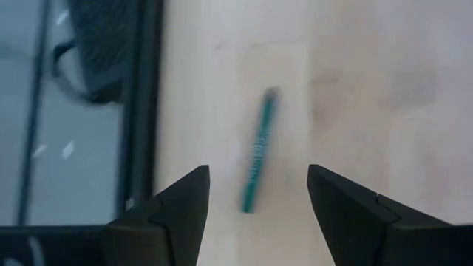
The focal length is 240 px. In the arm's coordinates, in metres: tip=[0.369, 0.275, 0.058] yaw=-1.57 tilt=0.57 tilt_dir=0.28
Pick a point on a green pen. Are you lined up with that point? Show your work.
Green pen: pixel (258, 148)
Going straight down, the gripper lands at: (269, 178)
Gap right in the image: about -0.008 m
Gap up in the image: about 0.022 m
Image right, in the arm's axes = (cos(yaw), sin(yaw)) = (cos(-1.57), sin(-1.57)) = (0.001, -1.000)
Image up, in the arm's axes = (-sin(yaw), cos(yaw)) = (1.000, 0.001)
Move = gap right * image right + gap up * image up = -0.008 * (0.001, -1.000) + 0.022 * (1.000, 0.001) = (0.022, 0.008) m
Goal = tip + move = (0.369, 0.275) + (0.022, 0.008) = (0.391, 0.283) m
Length of the move = sqrt(0.022^2 + 0.008^2) = 0.023 m
Lined up (within 0.02 m)? 0.023 >= 0.02, so no
